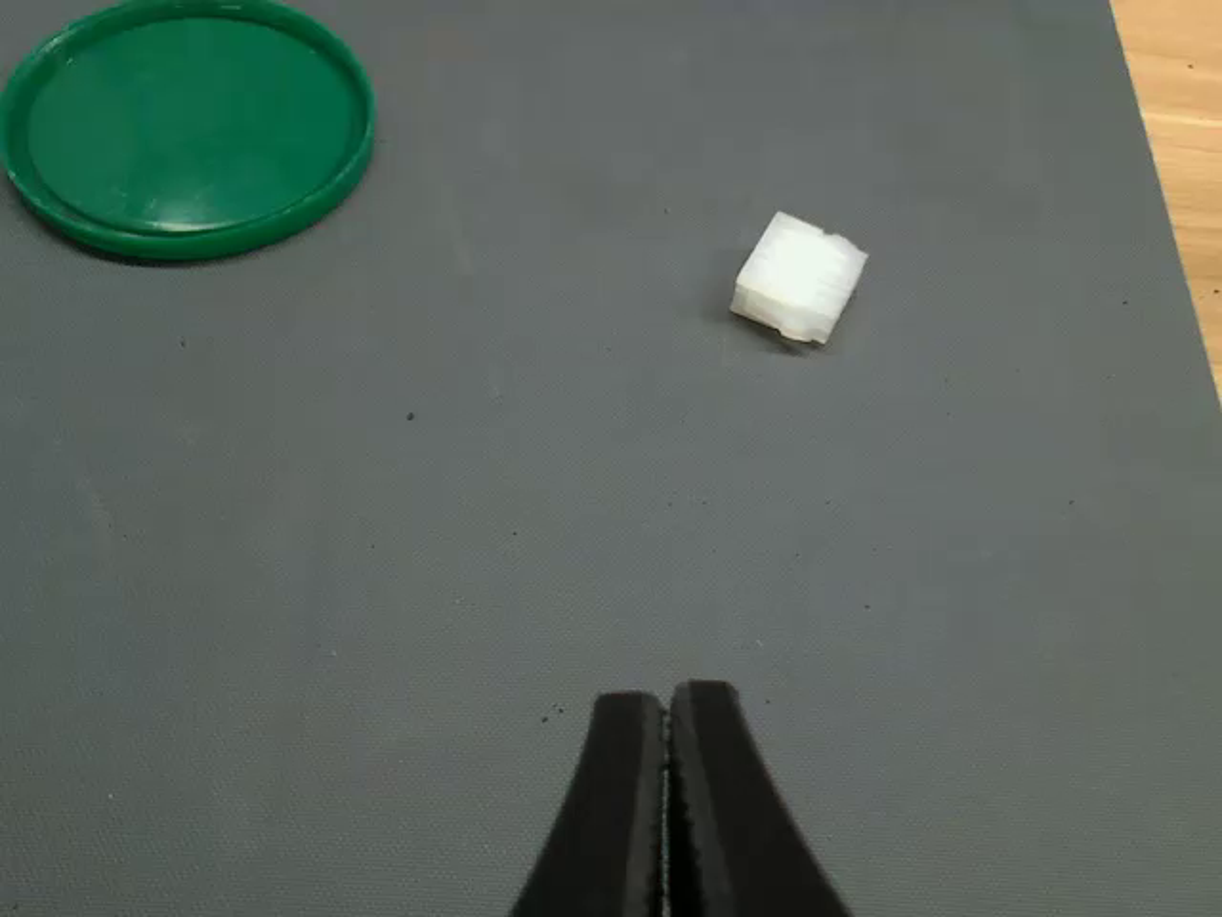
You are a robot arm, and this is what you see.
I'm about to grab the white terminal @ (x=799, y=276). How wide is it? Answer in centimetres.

2.5 centimetres

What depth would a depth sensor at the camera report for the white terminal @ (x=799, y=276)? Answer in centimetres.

26.8 centimetres

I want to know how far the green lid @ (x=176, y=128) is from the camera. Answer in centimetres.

28.4 centimetres

